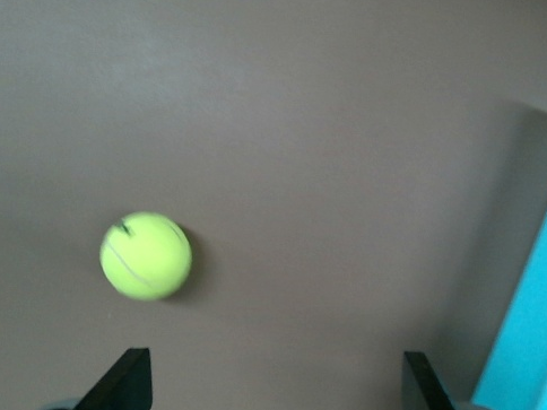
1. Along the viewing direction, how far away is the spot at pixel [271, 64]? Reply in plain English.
About 0.377 meters.
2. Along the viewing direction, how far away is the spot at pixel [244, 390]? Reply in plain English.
About 0.385 meters.
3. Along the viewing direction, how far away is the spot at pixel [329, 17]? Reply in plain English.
About 0.372 meters.
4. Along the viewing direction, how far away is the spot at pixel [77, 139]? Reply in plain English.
About 0.392 meters.
